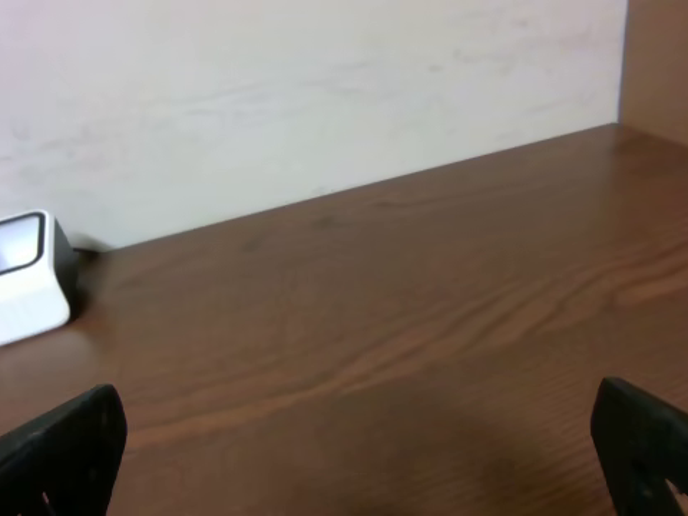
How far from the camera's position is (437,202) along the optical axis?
1.837 ft

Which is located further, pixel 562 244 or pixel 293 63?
pixel 293 63

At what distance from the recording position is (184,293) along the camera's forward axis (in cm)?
48.2

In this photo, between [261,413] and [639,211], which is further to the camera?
[639,211]

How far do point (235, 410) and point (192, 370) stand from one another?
0.066 meters

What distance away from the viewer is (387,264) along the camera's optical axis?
462 mm

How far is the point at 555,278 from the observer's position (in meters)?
0.399

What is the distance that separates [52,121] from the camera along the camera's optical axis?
511 millimetres

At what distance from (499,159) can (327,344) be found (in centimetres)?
40.5

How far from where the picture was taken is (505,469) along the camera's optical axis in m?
0.259

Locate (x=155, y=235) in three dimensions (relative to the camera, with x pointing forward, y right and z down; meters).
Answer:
(0.601, -0.243, -0.029)

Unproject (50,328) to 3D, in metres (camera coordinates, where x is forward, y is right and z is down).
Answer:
(0.457, -0.287, 0.070)

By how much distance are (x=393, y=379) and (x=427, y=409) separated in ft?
0.121

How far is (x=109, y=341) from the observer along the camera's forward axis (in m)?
0.432

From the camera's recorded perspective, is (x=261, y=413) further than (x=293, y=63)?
No

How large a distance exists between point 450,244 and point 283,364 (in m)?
0.214

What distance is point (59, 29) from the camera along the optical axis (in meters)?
0.473

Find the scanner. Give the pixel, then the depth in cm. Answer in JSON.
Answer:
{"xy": [16, 280], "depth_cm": 43.1}
